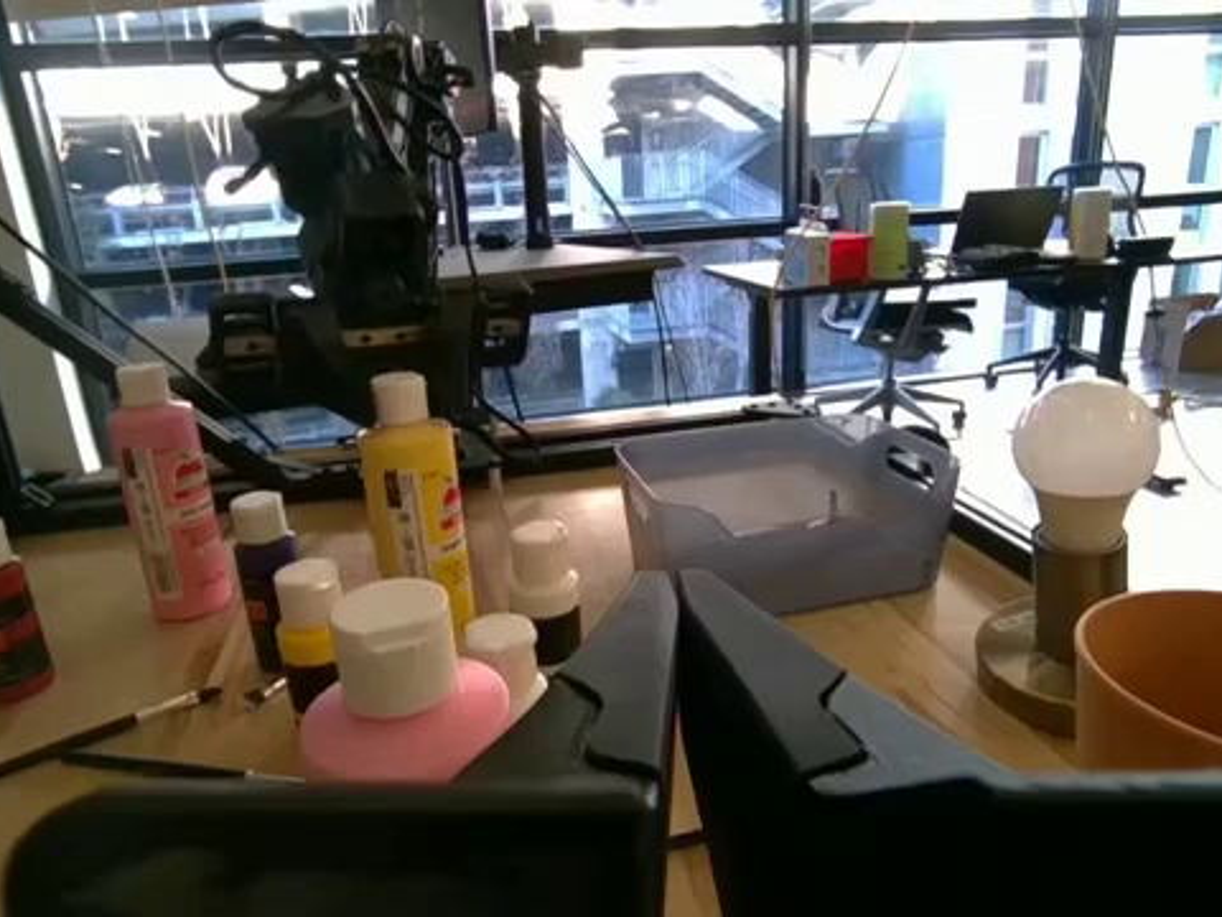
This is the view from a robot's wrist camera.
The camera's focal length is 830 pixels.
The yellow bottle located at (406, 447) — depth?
Approximately 39.4 cm.
